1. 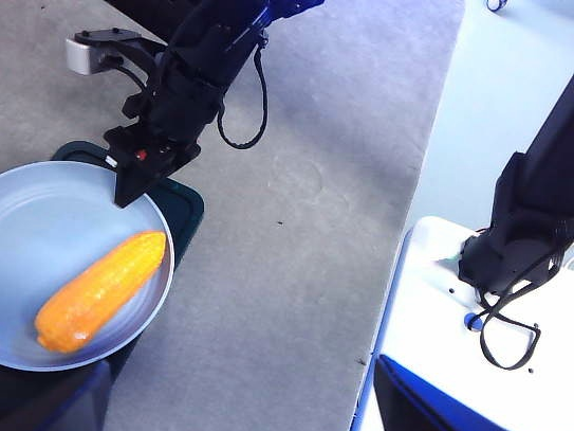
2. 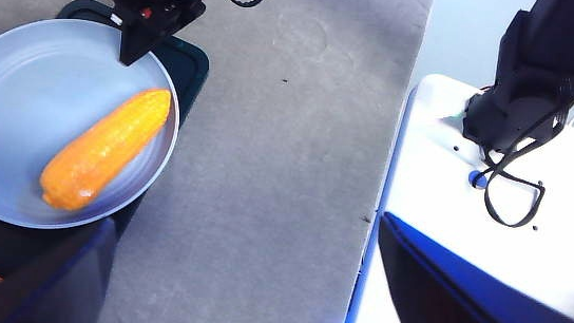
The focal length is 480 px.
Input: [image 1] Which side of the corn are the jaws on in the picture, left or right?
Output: right
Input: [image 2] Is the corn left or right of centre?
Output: left
